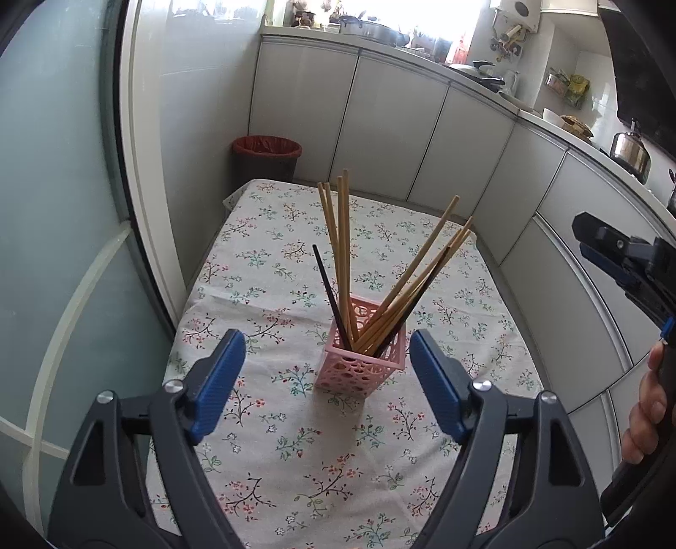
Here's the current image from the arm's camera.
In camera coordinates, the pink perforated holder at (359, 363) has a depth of 9.2 inches.
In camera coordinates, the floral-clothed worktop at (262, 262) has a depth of 16.4 inches.
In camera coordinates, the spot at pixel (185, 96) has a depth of 16.8 inches.
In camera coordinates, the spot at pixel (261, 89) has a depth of 34.1 inches.
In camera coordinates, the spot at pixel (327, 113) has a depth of 37.1 inches.
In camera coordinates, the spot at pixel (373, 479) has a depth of 8.3 inches.
